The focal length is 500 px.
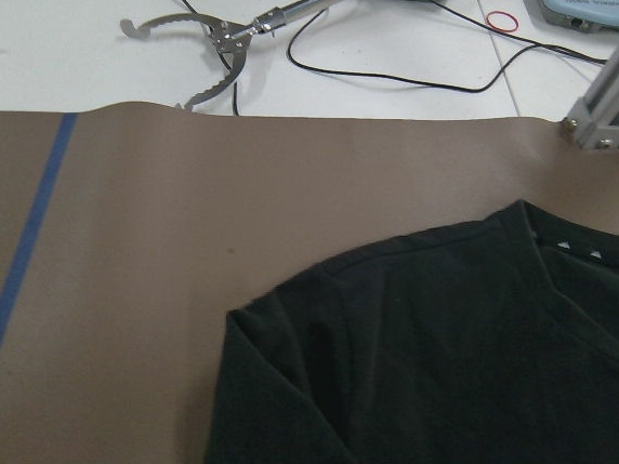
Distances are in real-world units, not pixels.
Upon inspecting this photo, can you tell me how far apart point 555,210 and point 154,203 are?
0.879ft

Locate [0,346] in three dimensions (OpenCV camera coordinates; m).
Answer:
(-0.163, 0.061, 0.268)

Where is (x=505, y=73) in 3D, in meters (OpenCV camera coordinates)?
(0.228, -0.185, 0.582)

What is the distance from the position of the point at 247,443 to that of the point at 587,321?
204mm

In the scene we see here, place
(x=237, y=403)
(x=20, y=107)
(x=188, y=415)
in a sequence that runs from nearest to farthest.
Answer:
(x=237, y=403) → (x=188, y=415) → (x=20, y=107)

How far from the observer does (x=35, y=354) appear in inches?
10.52

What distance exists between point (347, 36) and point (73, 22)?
0.32 m

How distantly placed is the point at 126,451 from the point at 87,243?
0.411 ft

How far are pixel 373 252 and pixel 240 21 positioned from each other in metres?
0.42

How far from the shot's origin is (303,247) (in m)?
0.31

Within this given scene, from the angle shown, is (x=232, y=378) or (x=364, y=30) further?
(x=364, y=30)

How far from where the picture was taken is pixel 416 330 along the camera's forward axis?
27.8cm

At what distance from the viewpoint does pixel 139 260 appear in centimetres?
30.2

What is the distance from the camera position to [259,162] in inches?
13.70

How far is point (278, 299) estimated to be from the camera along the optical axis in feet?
0.94

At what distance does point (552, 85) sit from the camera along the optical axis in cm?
57.5

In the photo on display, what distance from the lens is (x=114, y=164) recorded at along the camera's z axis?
0.34 metres

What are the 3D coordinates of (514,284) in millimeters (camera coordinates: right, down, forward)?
(122, 32, 296)

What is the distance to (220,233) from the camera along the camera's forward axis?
31.5cm

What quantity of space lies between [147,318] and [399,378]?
14.2 cm

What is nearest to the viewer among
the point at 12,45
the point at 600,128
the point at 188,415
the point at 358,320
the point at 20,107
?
the point at 188,415

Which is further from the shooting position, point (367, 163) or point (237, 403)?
point (367, 163)

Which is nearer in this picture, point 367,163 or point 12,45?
point 367,163
